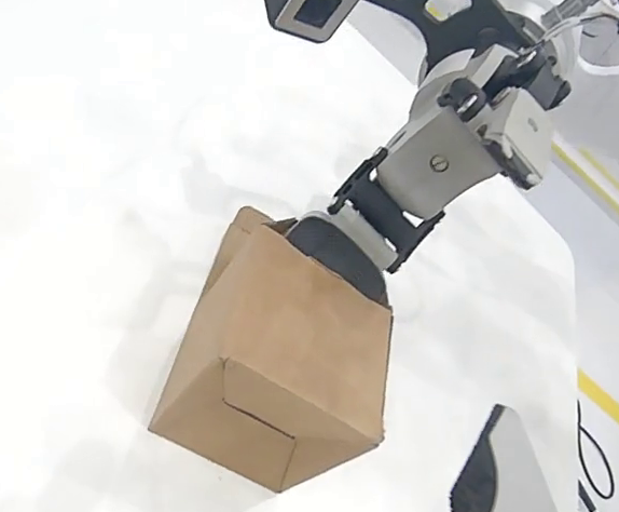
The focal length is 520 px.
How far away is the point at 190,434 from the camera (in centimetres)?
23.3

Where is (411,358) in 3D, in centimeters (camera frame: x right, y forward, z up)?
(7.8, 40.2, -7.7)

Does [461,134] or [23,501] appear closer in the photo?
[23,501]

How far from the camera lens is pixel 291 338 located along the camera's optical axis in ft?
0.73

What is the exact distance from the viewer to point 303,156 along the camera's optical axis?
469 millimetres

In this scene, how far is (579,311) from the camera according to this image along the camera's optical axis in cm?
216.0

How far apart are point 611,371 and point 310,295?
2136 millimetres

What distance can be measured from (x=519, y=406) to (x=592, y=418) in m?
1.56

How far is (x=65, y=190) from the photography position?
0.29 metres

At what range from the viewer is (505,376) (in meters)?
0.47

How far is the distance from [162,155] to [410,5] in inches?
6.66

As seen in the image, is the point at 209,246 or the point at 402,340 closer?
the point at 209,246

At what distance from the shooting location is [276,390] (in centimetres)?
20.6

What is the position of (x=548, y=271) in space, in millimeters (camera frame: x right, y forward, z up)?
(276, 656, -21)

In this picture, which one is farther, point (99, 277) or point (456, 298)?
point (456, 298)

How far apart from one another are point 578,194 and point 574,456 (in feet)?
8.95

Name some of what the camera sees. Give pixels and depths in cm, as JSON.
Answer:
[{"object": "carton", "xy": [277, 350], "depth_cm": 21.2}]

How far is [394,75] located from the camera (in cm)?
68.5
